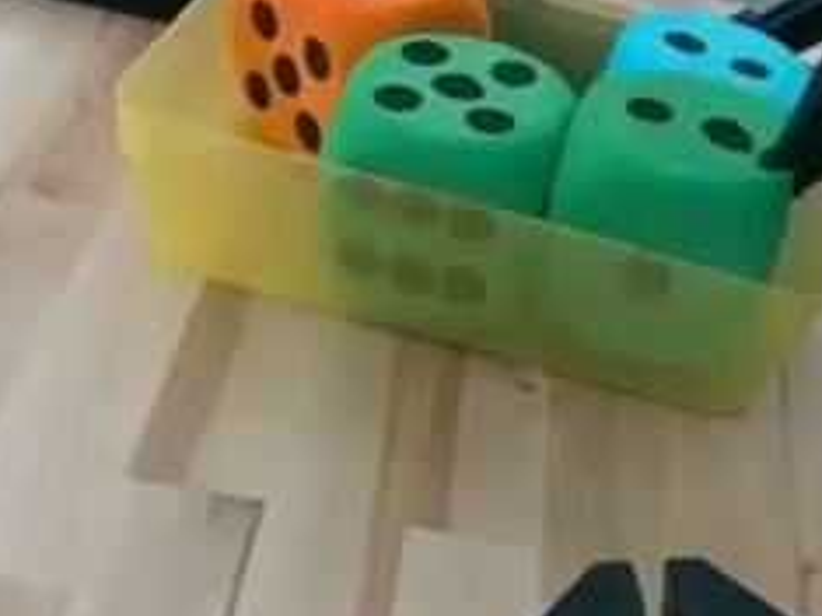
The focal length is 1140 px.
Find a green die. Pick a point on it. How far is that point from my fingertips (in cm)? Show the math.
Where the fingertips would meet: pixel (657, 601), depth ≈ 11.0 cm
Green die: pixel (662, 187), depth ≈ 37.6 cm
Forward = object depth - fingertip depth = 37.6 - 11.0 = 26.6 cm
Right of the fingertips ≈ 2.7 cm
Down from the fingertips ≈ -9.1 cm
Distance = √(forward² + right² + down²) = √(26.6² + 2.7² + (-9.1)²) = 28.2 cm
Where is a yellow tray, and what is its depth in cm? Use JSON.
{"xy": [508, 285], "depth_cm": 39.8}
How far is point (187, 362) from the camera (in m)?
0.389
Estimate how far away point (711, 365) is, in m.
0.410
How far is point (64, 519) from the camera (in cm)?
33.2
